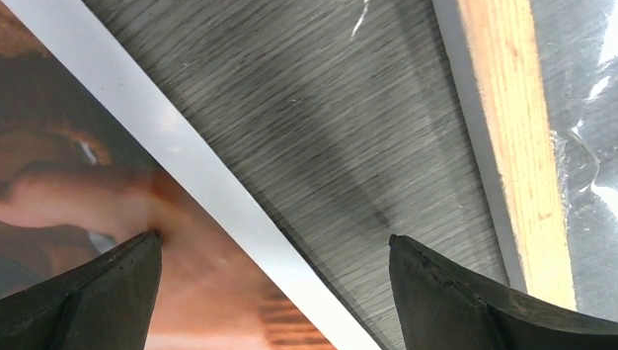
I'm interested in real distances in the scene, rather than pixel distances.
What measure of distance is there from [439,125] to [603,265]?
9.9 cm

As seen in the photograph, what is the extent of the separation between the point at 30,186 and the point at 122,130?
3.9 centimetres

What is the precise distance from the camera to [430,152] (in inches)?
5.52

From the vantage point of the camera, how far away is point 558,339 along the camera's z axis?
0.201 feet

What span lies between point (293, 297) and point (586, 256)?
4.51 inches

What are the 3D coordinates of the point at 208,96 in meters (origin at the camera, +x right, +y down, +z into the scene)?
(-0.029, -0.023, 0.124)

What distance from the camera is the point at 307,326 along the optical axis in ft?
0.577

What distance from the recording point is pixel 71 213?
137 millimetres

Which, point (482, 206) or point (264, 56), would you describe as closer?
point (264, 56)

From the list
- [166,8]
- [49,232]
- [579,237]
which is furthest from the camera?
[579,237]

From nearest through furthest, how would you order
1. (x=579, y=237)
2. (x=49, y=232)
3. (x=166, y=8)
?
1. (x=166, y=8)
2. (x=49, y=232)
3. (x=579, y=237)

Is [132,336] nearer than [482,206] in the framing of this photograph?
Yes

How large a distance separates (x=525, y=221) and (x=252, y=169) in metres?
0.087

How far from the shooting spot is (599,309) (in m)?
0.188

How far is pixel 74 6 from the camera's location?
105 millimetres

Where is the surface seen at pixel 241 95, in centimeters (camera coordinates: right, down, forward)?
(-2.0, -2.3, 12.5)

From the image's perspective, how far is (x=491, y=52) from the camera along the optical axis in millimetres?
112

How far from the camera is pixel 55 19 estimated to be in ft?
0.348

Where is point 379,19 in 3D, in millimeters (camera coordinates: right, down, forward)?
(19, -42, 117)

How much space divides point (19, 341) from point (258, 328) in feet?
0.389

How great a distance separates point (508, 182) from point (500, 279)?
63 millimetres

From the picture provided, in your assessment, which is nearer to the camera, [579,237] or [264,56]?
[264,56]

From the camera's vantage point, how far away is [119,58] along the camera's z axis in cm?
11.3
